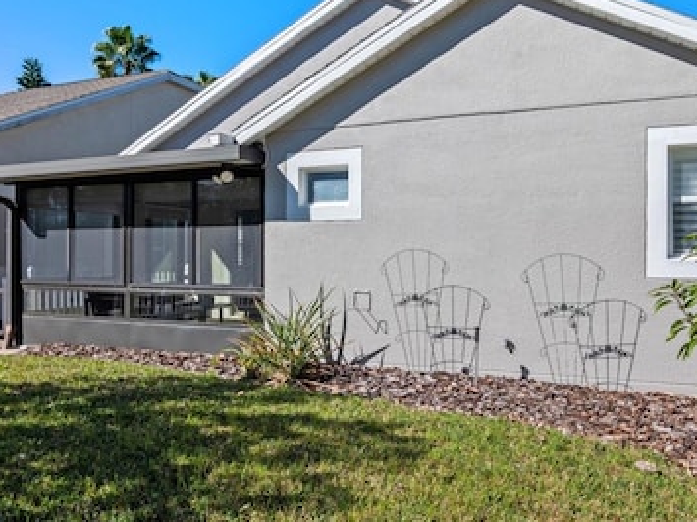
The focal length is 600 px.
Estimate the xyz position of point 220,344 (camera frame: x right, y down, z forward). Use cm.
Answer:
(-184, 121, 903)

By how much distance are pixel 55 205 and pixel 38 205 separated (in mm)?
425

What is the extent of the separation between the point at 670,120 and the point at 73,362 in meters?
8.29

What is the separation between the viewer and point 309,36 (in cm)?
1259

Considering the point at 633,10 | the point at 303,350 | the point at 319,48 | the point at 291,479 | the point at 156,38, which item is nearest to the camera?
the point at 291,479

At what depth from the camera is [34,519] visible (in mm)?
3770

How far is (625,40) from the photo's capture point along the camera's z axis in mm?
6438

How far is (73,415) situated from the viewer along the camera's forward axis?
5983mm

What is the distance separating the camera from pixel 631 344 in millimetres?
6477

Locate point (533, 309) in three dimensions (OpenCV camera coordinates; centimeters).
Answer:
(217, 56, 694)

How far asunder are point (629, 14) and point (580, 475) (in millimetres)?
4880

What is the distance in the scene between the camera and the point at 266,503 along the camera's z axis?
383 centimetres

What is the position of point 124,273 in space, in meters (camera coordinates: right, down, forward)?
(-3.50, 0.19, 9.87)

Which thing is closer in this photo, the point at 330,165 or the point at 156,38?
the point at 330,165

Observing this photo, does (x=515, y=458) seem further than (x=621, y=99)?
No

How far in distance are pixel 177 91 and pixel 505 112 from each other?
14816 mm

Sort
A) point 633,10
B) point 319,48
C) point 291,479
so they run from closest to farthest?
1. point 291,479
2. point 633,10
3. point 319,48

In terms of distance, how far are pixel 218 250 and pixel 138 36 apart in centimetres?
2653

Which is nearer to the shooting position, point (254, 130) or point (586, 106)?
point (586, 106)

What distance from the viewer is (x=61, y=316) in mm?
10365

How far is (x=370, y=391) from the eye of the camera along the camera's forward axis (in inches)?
267

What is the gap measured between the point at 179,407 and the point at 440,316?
3.20 meters

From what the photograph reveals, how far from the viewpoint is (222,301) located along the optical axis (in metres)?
9.12
